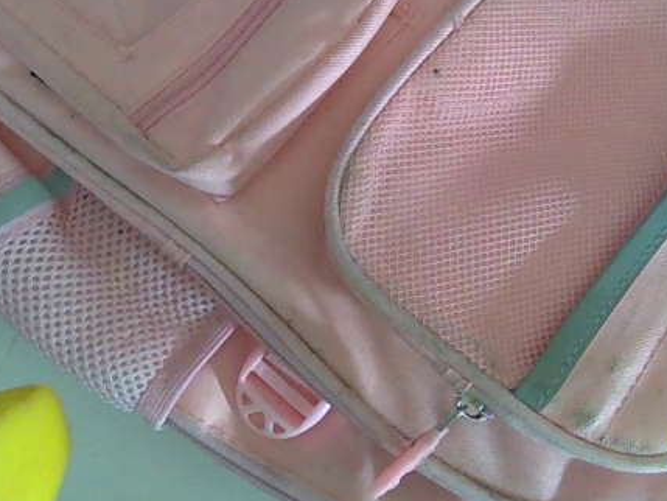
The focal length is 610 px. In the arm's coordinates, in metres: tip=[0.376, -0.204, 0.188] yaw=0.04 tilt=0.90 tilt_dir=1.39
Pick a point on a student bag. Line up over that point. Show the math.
Student bag: at (255, 50)
Going straight down, the gripper lands at: (272, 443)
Gap right in the picture ≈ -0.019 m
Gap up in the picture ≈ 0.115 m
Picture right, in the arm's axes = (cos(yaw), sin(yaw)) = (cos(0.04), sin(0.04)) = (0.999, 0.040)
Picture up, in the arm's axes = (-sin(yaw), cos(yaw)) = (-0.040, 0.999)
Move = gap right × picture right + gap up × picture up = -0.019 × (0.999, 0.040) + 0.115 × (-0.040, 0.999) = (-0.024, 0.114) m
New position = tip + move = (0.376, -0.204) + (-0.024, 0.114) = (0.352, -0.090) m
Length of the move = √((-0.024)² + 0.114²) = 0.116 m
Lined up before the move (within 0.02 m)? 0.116 ≥ 0.02, so no
